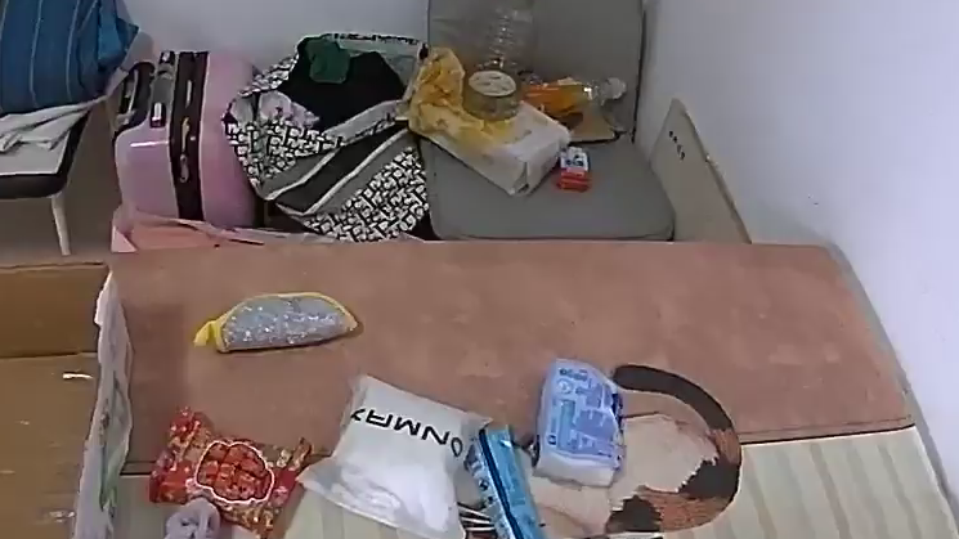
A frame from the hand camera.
estimated depth of the glittery pouch = 65 centimetres
the blue tube pack distance from lens = 58 centimetres
pixel of the blue tissue pack = (579, 426)
